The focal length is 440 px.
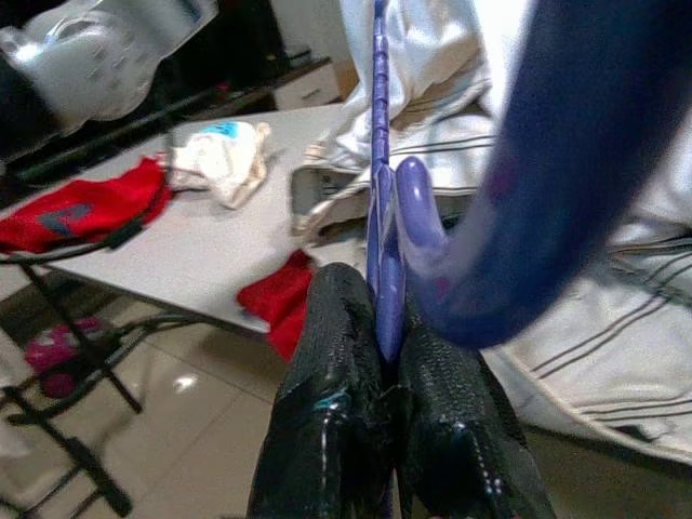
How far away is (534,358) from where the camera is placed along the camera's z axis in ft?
0.830

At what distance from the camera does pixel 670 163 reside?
0.629 feet

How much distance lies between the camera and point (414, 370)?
6.4 centimetres

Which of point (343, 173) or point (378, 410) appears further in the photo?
point (343, 173)

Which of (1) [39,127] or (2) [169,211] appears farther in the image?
(2) [169,211]

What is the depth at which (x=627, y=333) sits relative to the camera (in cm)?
24.2

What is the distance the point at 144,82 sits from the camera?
24.9cm

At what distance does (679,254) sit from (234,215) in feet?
1.628

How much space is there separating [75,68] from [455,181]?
0.699 feet

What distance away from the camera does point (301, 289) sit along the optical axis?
388mm

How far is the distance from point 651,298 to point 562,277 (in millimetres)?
244

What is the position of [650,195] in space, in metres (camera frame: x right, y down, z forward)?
(0.141, -0.028, 0.200)

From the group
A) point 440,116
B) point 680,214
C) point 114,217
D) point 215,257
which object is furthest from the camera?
point 114,217

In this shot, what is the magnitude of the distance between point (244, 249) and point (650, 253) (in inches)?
15.21

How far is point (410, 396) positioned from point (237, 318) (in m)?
0.346

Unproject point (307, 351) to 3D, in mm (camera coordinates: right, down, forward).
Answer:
(-6, 14, 66)

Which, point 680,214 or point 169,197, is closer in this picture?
point 680,214

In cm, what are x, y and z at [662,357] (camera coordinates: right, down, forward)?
(16.4, 5.2, 22.4)

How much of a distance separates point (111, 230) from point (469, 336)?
0.712 m

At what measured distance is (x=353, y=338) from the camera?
0.067 metres

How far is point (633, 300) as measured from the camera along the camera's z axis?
25.0 centimetres

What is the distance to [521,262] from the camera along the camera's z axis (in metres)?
0.051

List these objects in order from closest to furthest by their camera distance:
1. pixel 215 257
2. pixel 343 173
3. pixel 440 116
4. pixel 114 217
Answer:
pixel 440 116, pixel 343 173, pixel 215 257, pixel 114 217
